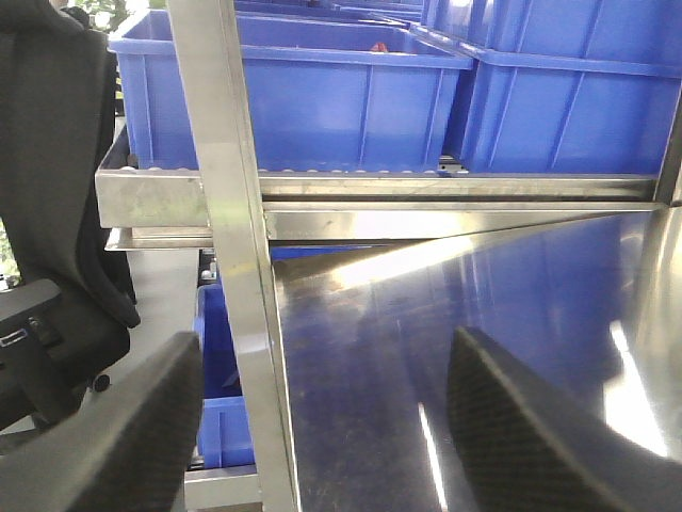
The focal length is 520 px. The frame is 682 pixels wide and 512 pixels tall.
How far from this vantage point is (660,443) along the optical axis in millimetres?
394

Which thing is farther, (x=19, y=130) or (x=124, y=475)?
(x=19, y=130)

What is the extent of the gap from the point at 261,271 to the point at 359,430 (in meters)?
0.284

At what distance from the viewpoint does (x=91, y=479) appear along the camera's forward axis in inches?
2.55

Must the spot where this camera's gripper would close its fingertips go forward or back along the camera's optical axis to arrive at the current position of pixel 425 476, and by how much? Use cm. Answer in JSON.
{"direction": "forward", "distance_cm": 25.7}

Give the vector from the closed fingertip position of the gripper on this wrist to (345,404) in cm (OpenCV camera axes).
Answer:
(1.4, 11.4, 32.3)

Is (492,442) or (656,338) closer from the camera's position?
(492,442)

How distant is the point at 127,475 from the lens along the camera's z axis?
75 mm

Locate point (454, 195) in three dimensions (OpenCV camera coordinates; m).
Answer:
(0.175, -0.052, 0.728)

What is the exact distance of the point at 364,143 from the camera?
0.766 metres

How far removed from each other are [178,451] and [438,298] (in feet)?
1.639

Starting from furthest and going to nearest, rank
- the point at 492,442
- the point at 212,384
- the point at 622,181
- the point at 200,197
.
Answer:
the point at 212,384
the point at 622,181
the point at 200,197
the point at 492,442

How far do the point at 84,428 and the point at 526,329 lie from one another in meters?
0.502

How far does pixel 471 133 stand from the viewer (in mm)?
761

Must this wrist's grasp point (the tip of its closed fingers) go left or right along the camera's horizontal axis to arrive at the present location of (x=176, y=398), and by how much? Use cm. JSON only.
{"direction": "left", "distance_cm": 2.8}

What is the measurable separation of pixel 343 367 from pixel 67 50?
0.776 meters

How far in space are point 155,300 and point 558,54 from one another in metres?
1.546

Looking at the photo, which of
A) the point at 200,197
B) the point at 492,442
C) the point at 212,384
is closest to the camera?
the point at 492,442

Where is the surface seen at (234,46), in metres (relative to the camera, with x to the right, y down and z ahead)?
(-0.094, -0.188, 0.530)

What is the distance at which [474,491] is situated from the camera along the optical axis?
105 millimetres

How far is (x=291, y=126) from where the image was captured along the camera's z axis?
2.417 feet

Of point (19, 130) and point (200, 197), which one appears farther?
point (19, 130)

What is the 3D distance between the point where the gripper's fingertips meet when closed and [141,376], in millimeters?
43

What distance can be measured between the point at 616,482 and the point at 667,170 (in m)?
0.809

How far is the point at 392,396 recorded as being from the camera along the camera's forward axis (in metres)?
0.449

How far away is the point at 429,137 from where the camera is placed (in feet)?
2.545

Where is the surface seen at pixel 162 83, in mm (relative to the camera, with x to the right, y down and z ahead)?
(-208, -188, 662)
